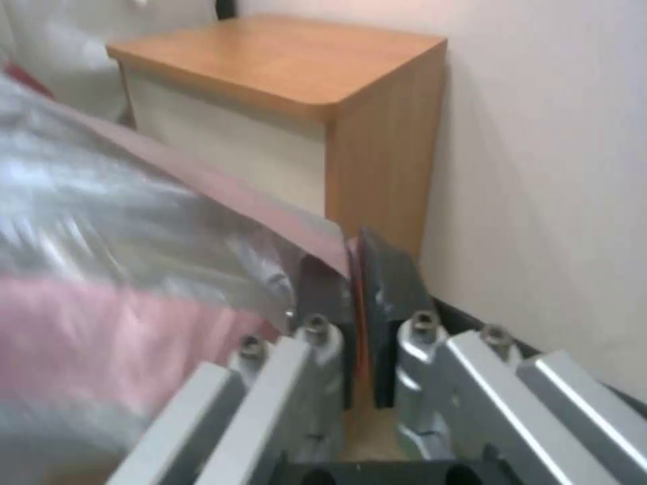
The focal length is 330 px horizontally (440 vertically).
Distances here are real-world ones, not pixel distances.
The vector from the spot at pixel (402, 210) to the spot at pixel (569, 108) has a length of 257 mm.
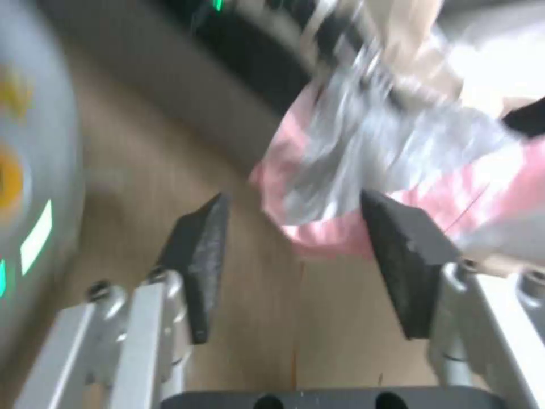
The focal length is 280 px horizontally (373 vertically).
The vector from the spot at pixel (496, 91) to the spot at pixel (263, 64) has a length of 421 mm.
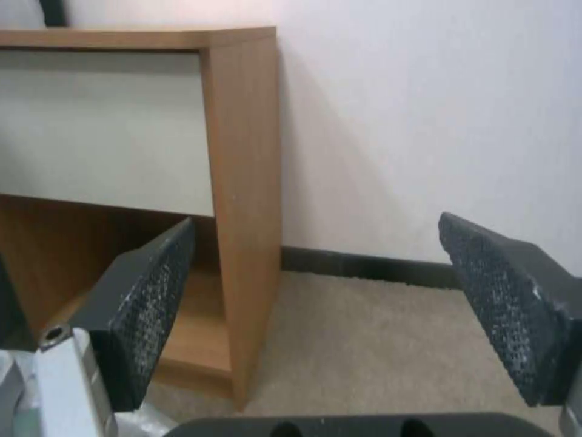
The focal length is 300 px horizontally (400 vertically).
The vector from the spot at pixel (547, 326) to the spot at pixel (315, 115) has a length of 600 mm.
